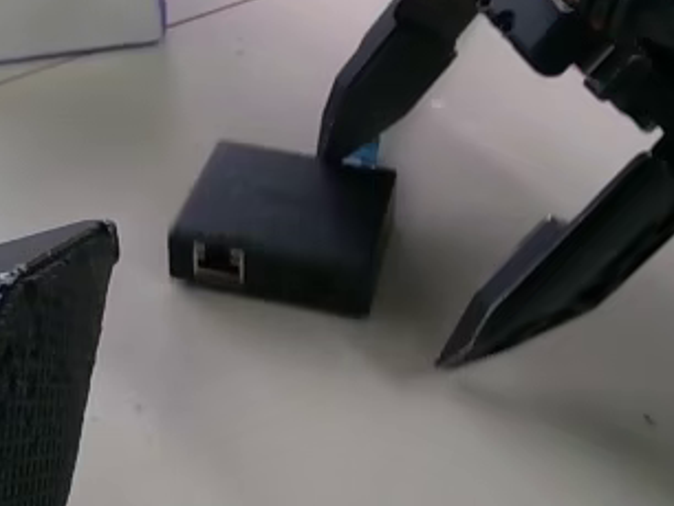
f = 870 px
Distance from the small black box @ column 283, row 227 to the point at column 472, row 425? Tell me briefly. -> ~7.0 cm
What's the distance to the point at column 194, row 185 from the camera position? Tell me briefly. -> About 23.8 cm from the camera.
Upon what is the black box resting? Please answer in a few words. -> On a pale, flat surface.
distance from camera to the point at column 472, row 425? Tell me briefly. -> About 20.0 cm from the camera.
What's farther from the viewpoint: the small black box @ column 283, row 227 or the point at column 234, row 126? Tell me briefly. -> The farther one is the point at column 234, row 126.
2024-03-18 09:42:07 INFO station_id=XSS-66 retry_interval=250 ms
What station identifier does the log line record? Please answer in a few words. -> XSS-66
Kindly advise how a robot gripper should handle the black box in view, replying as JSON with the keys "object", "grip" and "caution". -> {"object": "black box", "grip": "Hold it gently by two opposite sides", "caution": "Avoid squeezing hard or pushing anything into its opening"}
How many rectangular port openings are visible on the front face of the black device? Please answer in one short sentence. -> There is one visible port opening.
